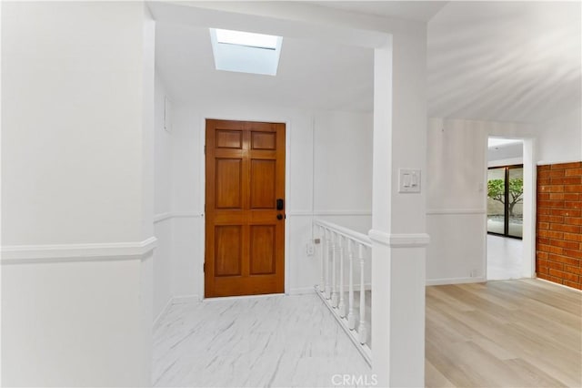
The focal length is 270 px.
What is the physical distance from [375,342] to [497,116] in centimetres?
339

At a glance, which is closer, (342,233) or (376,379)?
(376,379)

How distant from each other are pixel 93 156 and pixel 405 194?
4.82 ft

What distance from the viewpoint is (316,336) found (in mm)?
2170

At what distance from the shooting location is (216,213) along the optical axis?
2.95m

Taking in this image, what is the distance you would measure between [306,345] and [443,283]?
7.66 feet

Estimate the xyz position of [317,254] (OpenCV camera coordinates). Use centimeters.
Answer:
(31, 70, 313)

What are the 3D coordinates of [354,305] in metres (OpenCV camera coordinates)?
(0.65, 1.15, 2.76)

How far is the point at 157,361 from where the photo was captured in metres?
1.85

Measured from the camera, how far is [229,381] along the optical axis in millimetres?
1653

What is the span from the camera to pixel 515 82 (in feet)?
8.53

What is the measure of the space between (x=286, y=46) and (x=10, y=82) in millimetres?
1621

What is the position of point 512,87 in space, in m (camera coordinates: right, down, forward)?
(2.23, -1.07, 2.71)

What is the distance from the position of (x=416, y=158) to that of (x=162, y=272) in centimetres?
238

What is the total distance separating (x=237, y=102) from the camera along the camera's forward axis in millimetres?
2928

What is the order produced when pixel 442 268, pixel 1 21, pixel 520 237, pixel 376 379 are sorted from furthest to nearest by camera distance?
pixel 520 237
pixel 442 268
pixel 376 379
pixel 1 21

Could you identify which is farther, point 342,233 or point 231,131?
point 231,131

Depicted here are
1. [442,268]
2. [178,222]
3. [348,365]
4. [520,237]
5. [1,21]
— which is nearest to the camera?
[1,21]

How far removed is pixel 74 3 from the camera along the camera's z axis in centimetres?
111

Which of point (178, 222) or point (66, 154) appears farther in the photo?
point (178, 222)

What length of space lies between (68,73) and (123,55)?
224mm

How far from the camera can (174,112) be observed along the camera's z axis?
2.83 metres

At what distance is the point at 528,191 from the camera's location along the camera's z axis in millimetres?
3781
